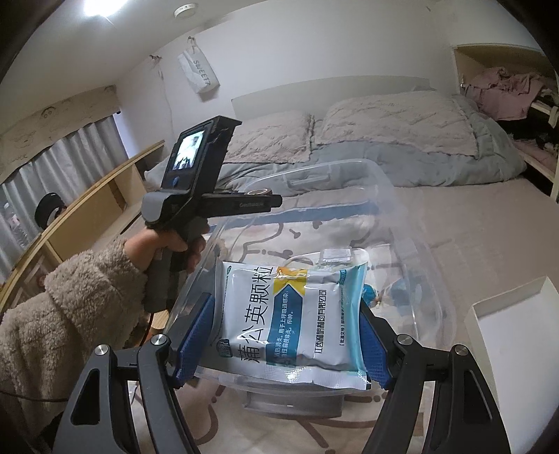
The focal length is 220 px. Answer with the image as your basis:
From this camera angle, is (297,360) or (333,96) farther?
(333,96)

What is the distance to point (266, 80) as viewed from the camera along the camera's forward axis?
0.927 m

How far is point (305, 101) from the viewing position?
3.193ft

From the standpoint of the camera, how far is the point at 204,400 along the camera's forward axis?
10.63 inches

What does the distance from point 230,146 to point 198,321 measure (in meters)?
0.888

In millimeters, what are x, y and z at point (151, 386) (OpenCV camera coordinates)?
(-41, 46, 47)

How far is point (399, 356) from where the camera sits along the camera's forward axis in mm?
63

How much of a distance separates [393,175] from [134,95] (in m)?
1.628

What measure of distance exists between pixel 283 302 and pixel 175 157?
20.1 centimetres

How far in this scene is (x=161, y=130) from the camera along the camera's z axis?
3.789 feet

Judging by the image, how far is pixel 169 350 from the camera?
0.068 m

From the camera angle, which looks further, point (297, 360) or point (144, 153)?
point (144, 153)

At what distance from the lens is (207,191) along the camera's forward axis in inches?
7.44

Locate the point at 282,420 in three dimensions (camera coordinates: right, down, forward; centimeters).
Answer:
(0.2, 26.0, 23.2)

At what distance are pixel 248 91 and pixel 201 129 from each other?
1.066 m

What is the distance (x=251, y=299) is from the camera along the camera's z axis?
0.110m

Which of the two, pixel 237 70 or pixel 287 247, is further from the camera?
pixel 237 70

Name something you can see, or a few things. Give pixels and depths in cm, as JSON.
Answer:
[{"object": "medicine sachet", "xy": [297, 314], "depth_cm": 10.2}]
